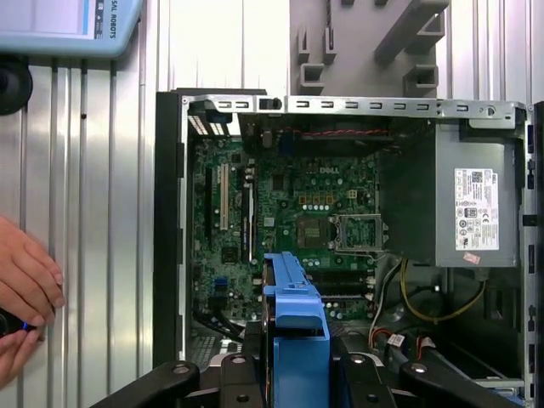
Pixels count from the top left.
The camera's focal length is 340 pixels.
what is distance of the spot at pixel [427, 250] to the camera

33.1 centimeters

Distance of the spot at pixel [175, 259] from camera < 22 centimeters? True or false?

False

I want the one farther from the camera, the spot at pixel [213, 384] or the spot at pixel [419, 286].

The spot at pixel [419, 286]

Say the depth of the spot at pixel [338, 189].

45.5 centimeters

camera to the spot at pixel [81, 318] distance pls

45.9 centimeters

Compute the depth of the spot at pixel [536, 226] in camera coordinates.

31.0 centimeters

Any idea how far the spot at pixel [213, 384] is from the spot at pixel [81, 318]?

43.6 centimeters

